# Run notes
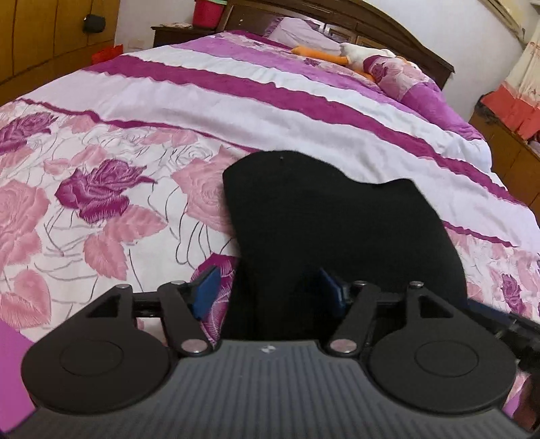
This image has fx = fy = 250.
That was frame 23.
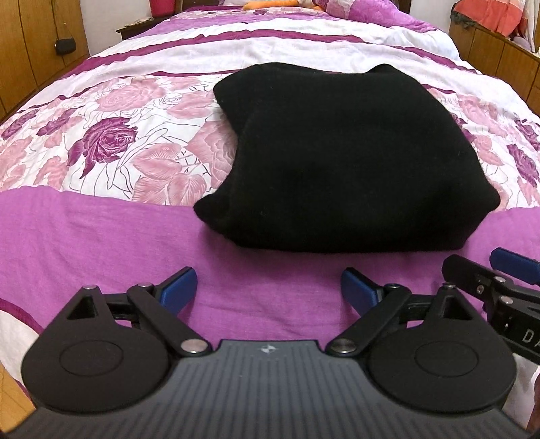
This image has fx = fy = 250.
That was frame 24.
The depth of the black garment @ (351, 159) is 14 cm.
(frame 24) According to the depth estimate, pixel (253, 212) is 13 cm from the camera.
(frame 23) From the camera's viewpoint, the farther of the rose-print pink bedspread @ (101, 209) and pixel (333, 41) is pixel (333, 41).
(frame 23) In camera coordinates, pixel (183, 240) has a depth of 18 cm.
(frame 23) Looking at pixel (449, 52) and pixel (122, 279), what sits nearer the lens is pixel (122, 279).
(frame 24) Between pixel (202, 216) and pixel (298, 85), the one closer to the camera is pixel (202, 216).
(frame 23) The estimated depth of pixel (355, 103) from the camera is 64 cm.
